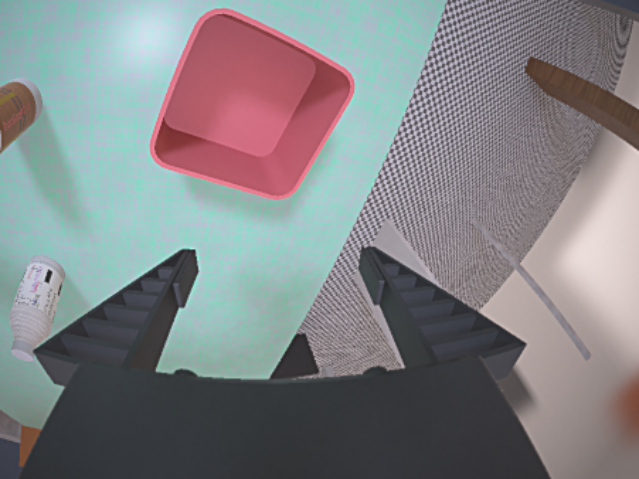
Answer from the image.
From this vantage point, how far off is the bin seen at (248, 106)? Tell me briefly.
Depth: 10.4in.
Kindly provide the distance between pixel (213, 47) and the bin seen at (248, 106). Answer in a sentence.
My estimate is 2.7in.
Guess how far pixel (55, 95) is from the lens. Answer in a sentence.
I'd estimate 6.9in.
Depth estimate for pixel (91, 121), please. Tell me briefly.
Estimated at 8.2in.
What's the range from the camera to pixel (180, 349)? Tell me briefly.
Somewhere near 20.3in.
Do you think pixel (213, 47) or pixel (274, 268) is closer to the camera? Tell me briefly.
Should be pixel (213, 47).
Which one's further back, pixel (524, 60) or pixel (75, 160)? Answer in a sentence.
That would be pixel (524, 60).
